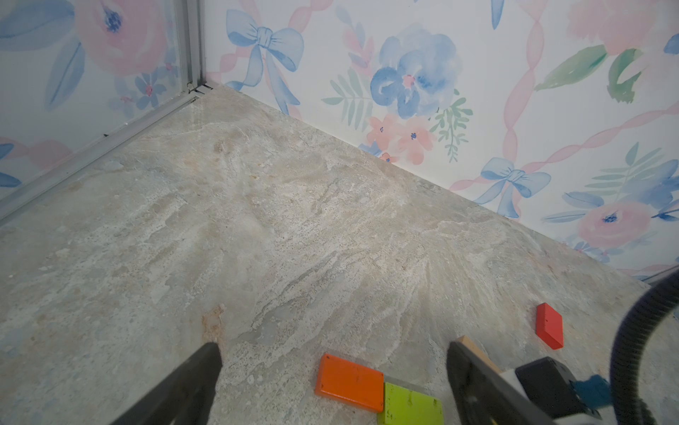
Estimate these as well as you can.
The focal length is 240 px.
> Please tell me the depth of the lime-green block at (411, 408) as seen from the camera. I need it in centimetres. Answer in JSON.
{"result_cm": 21.5}
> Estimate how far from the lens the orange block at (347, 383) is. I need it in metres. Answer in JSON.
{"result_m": 0.210}
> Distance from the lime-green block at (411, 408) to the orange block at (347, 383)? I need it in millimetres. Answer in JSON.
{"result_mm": 64}
